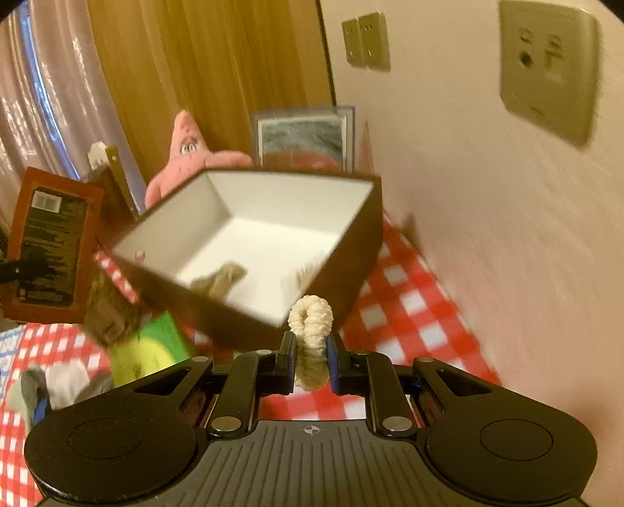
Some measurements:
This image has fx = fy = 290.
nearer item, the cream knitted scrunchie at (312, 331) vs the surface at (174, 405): surface at (174, 405)
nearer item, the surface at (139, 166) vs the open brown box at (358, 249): open brown box at (358, 249)
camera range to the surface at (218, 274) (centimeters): 43.0
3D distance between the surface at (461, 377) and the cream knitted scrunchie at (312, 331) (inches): 2.9
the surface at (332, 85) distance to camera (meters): 0.584
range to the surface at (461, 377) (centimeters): 8.0
